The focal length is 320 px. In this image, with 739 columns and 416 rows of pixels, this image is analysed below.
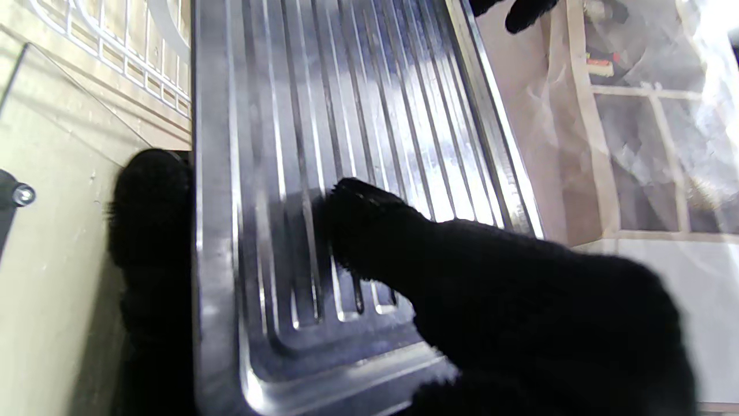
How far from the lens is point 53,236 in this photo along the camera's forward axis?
19.7 centimetres

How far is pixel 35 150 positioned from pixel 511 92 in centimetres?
64.8

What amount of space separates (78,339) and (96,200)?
0.321 ft

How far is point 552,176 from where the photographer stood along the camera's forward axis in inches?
22.50

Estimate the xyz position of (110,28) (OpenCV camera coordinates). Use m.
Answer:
(-0.184, -0.133, 0.232)

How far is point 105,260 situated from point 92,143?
0.088 m

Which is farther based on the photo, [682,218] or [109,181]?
[682,218]

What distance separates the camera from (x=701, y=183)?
542 mm

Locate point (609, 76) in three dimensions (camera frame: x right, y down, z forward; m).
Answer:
(0.460, -0.238, 0.568)

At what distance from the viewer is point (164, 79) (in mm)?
297

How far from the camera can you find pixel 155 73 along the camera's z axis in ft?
0.930

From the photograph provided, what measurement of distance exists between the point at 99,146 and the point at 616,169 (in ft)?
2.384

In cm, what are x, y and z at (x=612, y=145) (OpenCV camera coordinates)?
(45.5, -10.9, 55.7)

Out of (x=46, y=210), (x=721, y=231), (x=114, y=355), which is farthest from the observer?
(x=721, y=231)

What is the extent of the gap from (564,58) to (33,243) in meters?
0.758

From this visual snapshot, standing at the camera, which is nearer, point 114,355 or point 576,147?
point 114,355

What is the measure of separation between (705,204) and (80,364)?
0.871m

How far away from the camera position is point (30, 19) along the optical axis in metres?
0.174

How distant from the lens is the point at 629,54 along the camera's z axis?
574mm

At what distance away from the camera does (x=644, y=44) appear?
57.7 cm

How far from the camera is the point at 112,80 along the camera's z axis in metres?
0.239

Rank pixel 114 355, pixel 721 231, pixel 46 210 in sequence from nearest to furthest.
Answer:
pixel 46 210, pixel 114 355, pixel 721 231

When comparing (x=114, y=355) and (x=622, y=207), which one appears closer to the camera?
(x=114, y=355)
